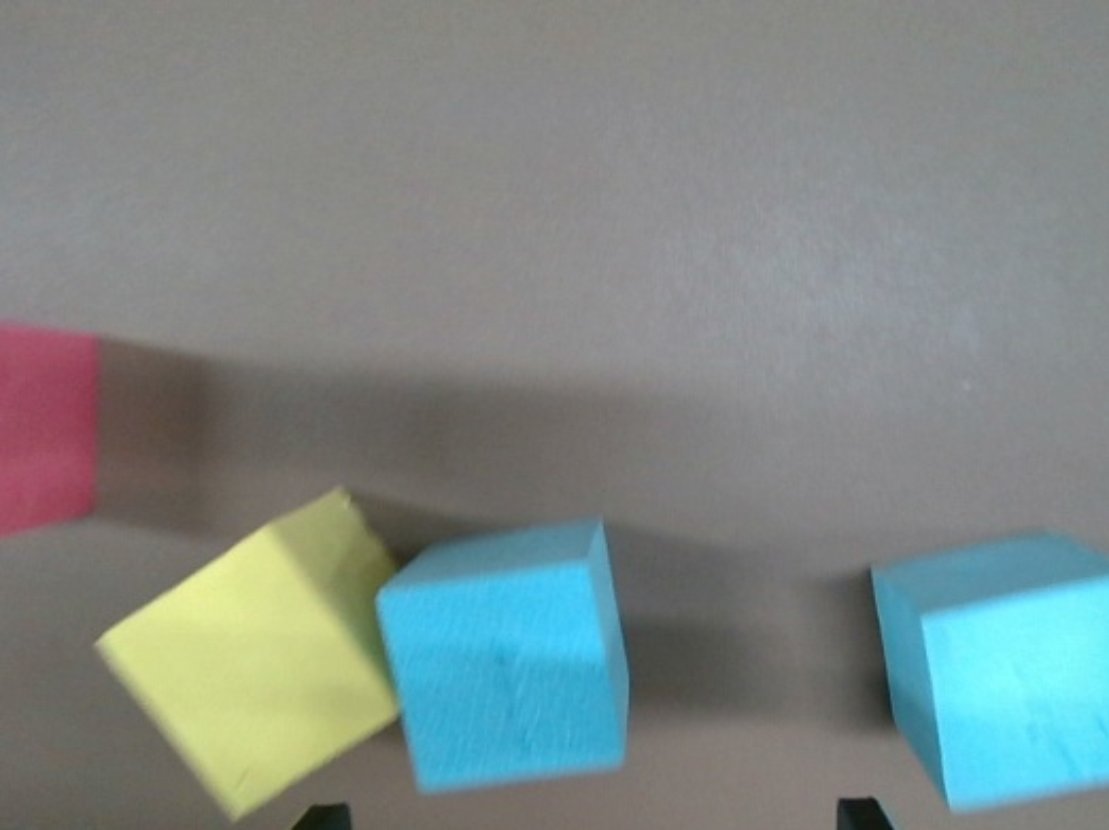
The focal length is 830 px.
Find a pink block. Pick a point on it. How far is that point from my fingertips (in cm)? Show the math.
Where the fingertips would meet: pixel (596, 812), depth ≈ 16.4 cm
Pink block: pixel (30, 376), depth ≈ 23.7 cm
Forward = object depth − fingertip depth = 23.7 − 16.4 = 7.3 cm
Right of the fingertips ≈ -17.0 cm
Down from the fingertips ≈ -10.0 cm
Total distance = √(forward² + right² + down²) = √(7.3² + (-17.0)² + (-10.0)²) = 21.0 cm
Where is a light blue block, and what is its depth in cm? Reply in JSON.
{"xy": [1016, 642], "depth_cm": 21.7}
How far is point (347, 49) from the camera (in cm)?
24.3
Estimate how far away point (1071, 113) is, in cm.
24.4
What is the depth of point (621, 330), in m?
0.258
